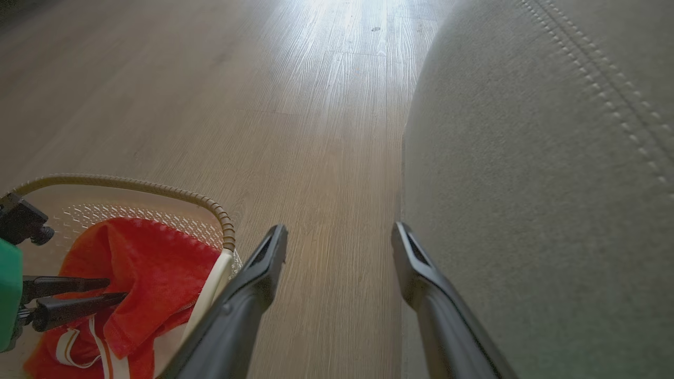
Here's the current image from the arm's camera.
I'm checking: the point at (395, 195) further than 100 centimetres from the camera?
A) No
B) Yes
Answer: A) No
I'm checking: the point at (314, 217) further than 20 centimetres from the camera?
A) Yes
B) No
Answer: A) Yes
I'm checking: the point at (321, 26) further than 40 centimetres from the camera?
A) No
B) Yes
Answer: B) Yes
